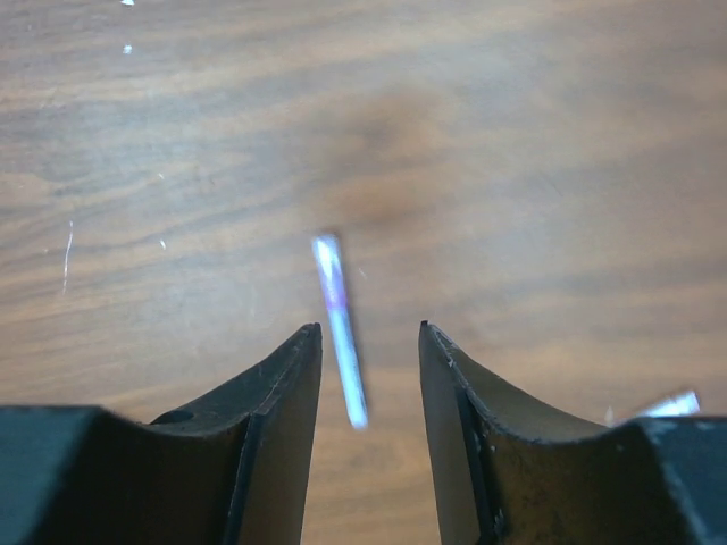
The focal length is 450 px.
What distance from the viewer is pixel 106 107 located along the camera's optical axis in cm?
22.6

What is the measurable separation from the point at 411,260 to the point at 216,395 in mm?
171

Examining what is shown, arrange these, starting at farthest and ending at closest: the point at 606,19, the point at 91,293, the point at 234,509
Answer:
the point at 91,293
the point at 606,19
the point at 234,509

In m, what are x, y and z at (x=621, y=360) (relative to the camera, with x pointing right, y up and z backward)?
(0.147, -0.048, -0.260)

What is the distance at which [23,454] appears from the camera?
0.032m

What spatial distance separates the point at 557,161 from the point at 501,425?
0.190 metres

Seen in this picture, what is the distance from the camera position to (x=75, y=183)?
24.1 cm

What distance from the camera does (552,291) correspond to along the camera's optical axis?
0.248 metres

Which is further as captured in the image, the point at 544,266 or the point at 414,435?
the point at 414,435

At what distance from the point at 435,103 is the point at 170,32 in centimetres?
13.2

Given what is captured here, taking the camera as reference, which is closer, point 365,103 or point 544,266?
point 365,103

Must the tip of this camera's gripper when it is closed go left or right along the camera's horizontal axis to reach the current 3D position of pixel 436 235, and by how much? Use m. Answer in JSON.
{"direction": "right", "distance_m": 0.036}

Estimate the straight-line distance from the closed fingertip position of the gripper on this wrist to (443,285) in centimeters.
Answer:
11.0

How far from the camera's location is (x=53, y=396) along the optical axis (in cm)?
29.2

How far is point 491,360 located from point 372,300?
0.080 m

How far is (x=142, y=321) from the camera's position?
10.56 inches

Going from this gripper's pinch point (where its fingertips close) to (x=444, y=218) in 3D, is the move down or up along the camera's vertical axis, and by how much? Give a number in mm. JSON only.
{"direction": "up", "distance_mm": 50}

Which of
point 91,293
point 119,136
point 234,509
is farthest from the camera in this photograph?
point 91,293

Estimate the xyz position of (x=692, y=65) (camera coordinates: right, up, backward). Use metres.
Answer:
(0.149, 0.100, -0.206)

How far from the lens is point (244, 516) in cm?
6.4

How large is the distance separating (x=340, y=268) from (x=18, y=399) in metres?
0.238

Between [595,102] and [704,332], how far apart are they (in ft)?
0.480

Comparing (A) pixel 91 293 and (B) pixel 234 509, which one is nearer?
(B) pixel 234 509

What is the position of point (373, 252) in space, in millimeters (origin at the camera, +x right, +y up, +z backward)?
(0, 15, -246)

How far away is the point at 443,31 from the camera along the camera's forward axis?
0.207 metres

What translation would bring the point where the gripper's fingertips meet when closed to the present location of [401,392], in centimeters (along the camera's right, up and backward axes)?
(1.9, -5.2, -12.6)

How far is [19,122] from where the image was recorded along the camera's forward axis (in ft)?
0.759
